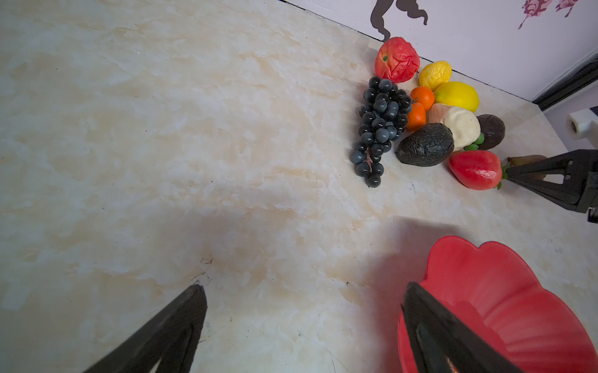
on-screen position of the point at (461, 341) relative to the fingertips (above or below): below
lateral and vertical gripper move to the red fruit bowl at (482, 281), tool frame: 21.5 cm to the right, 12.7 cm down
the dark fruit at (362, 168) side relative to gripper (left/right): right
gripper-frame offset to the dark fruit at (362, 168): 8.0 cm to the right, 2.5 cm down, 18.9 cm forward
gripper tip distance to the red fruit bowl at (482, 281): 27.2 cm
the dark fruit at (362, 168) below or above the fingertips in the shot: above
